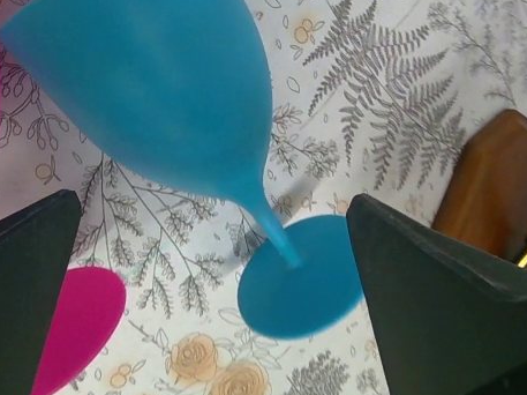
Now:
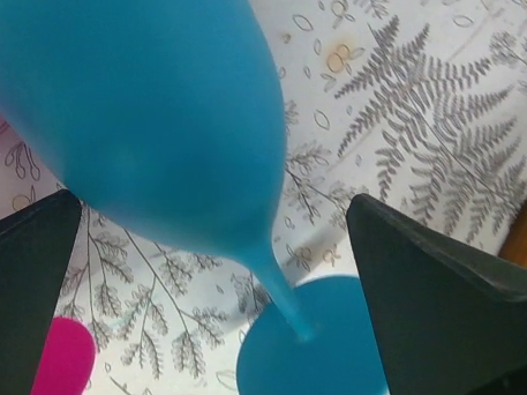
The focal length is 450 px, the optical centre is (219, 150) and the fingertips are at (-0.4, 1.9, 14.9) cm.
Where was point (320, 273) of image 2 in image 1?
[300, 216]
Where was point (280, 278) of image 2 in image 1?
[272, 219]
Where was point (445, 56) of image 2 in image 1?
[392, 24]
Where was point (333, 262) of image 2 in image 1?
[310, 207]
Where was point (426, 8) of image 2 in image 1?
out of view
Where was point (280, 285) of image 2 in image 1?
[273, 224]
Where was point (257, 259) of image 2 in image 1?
[252, 204]
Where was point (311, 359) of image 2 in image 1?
[300, 281]
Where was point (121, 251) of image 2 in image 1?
[131, 208]
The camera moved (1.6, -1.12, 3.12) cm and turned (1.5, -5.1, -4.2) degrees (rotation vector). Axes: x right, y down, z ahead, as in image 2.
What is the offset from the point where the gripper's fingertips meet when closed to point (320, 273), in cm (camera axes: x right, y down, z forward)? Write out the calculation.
In image 1: (300, 216)
Lens distortion: small
With the camera's turn undone = (300, 216) rotated by (-1.5, 5.1, 4.2) degrees = (337, 237)
Disparity in y = 237 - 273 = -36 px
Pixels from centre = 237 - 150 = 87 px
Depth = (focal length * move down - pixels from centre * move ahead) / disparity = (450 * (-1.12) - 87 * 3.12) / (-36) = (-504 - 271.44) / (-36) = -775.44 / (-36) = 21.5 cm
Right of the camera = (x - centre x) * depth / focal length = (320 - 219) * 21.5 / 450 = 4.8 cm
Down from the camera = (y - centre y) * depth / focal length = (273 - 150) * 21.5 / 450 = 5.9 cm
From the fingertips = (right, down, depth) - fingertips = (4.8, 5.9, 21.5) - (-0.4, 1.9, 14.9) = (5.2, 4.0, 6.6) cm
Between the fingers? no
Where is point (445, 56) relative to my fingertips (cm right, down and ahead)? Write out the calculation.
In image 1: (392, 24)
Lens distortion: small
With the camera's turn undone = (392, 24) rotated by (-1.5, 5.1, 4.2) degrees = (447, 47)
Disparity in y = 47 - 56 = -9 px, too small to triangulate
Depth by eye: about 22.5 cm
Right of the camera = (x - centre x) * depth / focal length = (445 - 219) * 22.5 / 450 = 11.3 cm
Down from the camera = (y - centre y) * depth / focal length = (56 - 150) * 22.5 / 450 = -4.7 cm
From the fingertips = (right, down, depth) - fingertips = (11.3, -4.7, 22.5) - (-0.4, 1.9, 14.9) = (11.7, -6.6, 7.6) cm
Between the fingers? no
